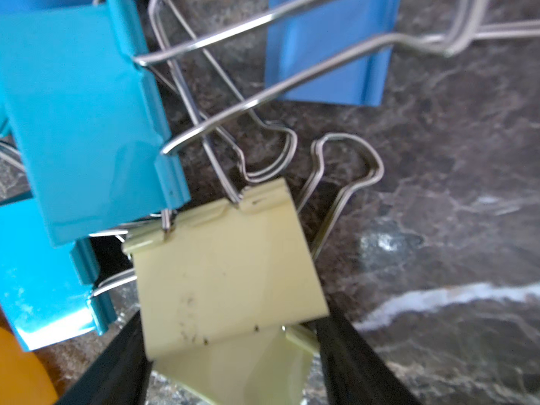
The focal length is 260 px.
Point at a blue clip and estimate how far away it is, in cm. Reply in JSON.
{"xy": [42, 278], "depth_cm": 8.8}
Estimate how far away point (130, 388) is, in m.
0.07
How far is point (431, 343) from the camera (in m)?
0.09
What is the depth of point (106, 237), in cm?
10.3
